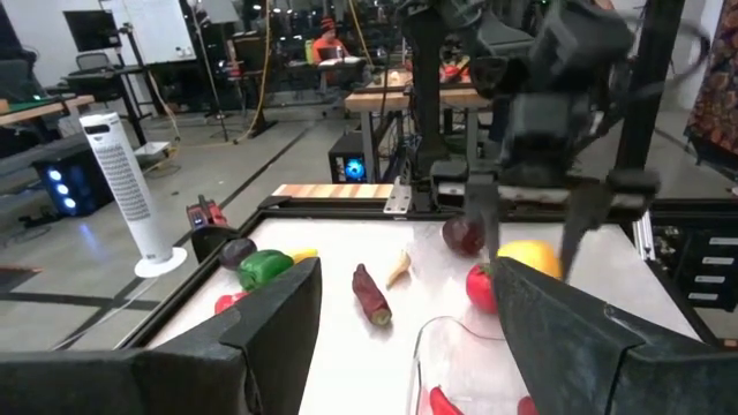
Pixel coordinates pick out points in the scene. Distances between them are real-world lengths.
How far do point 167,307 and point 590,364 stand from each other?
0.641 meters

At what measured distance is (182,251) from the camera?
7.917ft

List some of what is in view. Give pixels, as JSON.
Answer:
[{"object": "lemon", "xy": [531, 256]}]

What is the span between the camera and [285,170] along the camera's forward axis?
138.31 inches

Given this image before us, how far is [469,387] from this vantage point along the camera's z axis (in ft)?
1.397

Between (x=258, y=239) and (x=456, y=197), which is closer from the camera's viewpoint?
(x=456, y=197)

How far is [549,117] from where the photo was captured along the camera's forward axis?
0.964 ft

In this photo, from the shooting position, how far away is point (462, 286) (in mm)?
584

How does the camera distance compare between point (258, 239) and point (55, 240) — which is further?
point (55, 240)

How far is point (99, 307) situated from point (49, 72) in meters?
3.008

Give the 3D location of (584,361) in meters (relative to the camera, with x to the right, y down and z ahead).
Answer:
(0.038, 0.027, 0.067)

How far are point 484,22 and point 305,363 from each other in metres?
0.478

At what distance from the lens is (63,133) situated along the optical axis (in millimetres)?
3348

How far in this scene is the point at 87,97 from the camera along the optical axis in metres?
3.266

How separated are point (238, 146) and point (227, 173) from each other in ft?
2.883

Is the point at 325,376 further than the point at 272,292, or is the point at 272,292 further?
the point at 325,376

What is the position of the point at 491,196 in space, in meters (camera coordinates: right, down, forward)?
(0.106, -0.013, 0.333)

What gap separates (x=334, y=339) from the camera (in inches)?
20.22
